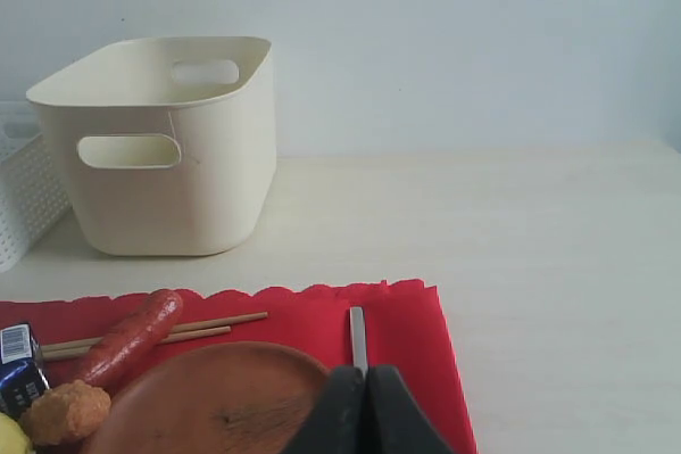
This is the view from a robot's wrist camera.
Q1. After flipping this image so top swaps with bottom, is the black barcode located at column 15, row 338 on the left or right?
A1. left

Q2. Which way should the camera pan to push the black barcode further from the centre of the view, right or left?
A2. right

